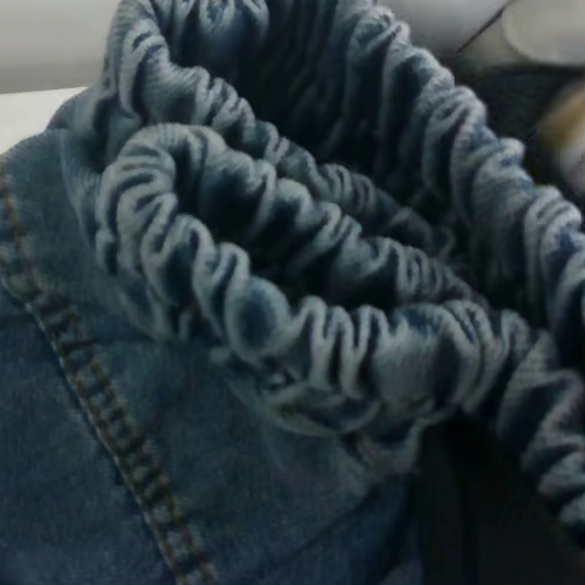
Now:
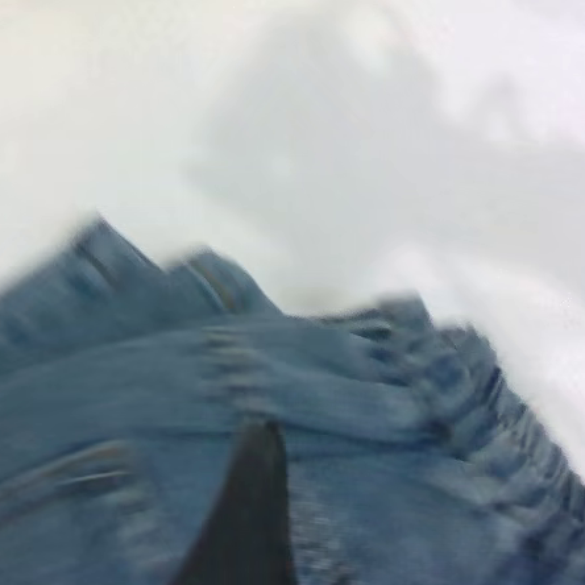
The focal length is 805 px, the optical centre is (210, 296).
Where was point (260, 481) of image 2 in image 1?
on the gripper
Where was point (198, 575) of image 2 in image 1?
on the gripper
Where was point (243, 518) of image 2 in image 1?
on the gripper
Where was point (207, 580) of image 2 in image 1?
on the gripper
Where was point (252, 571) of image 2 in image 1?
on the gripper
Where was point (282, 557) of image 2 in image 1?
on the gripper
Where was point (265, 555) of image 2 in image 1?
on the gripper
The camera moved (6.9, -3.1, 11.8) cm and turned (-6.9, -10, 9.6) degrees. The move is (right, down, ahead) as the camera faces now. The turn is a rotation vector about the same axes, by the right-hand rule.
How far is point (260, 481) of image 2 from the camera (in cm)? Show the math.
Match in image 1: it moves with the camera, so can't triangulate
Depth ≈ 10.6 cm
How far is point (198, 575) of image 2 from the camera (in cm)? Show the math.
Match in image 1: it moves with the camera, so can't triangulate
Depth ≈ 8.6 cm
